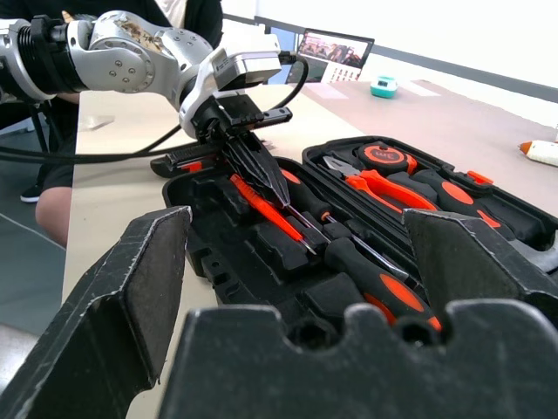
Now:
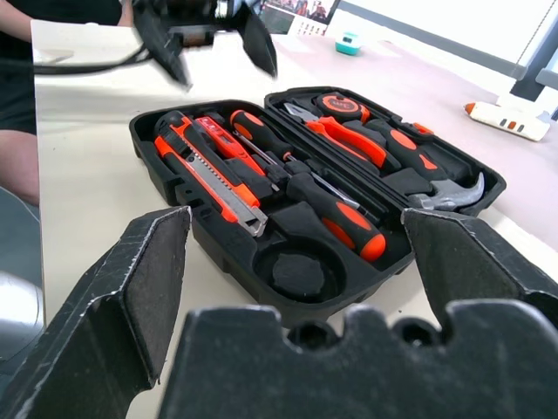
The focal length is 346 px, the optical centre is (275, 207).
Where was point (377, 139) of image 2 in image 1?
[426, 193]
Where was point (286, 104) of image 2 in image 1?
[325, 157]
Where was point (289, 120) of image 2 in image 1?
[328, 176]
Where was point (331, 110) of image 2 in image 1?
[374, 162]
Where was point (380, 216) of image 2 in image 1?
hidden
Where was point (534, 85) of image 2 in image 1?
out of view
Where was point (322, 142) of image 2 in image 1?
[363, 200]
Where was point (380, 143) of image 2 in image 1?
[430, 198]
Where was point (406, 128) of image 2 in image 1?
[460, 179]
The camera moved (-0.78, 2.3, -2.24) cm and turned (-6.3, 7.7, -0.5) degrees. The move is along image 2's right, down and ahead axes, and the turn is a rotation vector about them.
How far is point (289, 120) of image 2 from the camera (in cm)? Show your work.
Match in image 1: (328, 176)
Lens distortion: small
Corrected for the turn = (328, 176) rotated by (6.3, -7.7, 0.5) degrees = (282, 138)
Parallax in y = 138 - 120 = 18 px
Pixels from centre = 138 - 207 = -69 px
Depth = (focal length * move down - pixels from centre * move ahead) / parallax = (346 * 2.3 - (-69) * (-2.24)) / 18 = (795.8 - 154.56) / 18 = 641.24 / 18 = 35.6 cm
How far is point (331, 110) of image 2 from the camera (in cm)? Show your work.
Match in image 1: (374, 162)
Lens distortion: small
Corrected for the turn = (374, 162) rotated by (6.3, -7.7, 0.5) degrees = (327, 125)
Parallax in y = 125 - 110 = 15 px
Pixels from centre = 125 - 207 = -82 px
Depth = (focal length * move down - pixels from centre * move ahead) / parallax = (346 * 2.3 - (-82) * (-2.24)) / 15 = (795.8 - 183.68) / 15 = 612.12 / 15 = 40.8 cm
